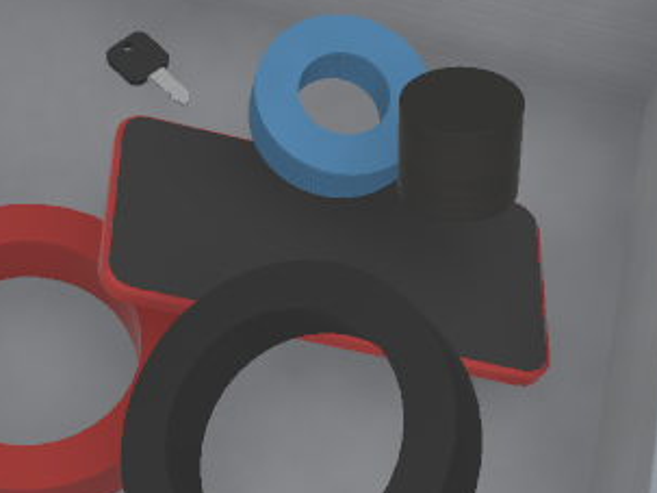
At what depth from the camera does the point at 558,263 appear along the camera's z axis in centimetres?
61.5

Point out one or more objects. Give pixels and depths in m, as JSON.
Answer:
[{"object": "cylinder", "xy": [460, 144], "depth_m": 0.533}, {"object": "phone", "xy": [252, 216], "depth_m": 0.570}, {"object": "key", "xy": [146, 66], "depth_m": 0.635}]

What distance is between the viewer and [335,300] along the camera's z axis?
501 millimetres

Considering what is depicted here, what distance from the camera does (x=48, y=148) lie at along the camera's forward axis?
0.613 meters

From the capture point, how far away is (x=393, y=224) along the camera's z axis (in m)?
0.590

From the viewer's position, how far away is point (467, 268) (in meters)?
0.590

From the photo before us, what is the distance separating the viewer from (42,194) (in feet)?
1.976
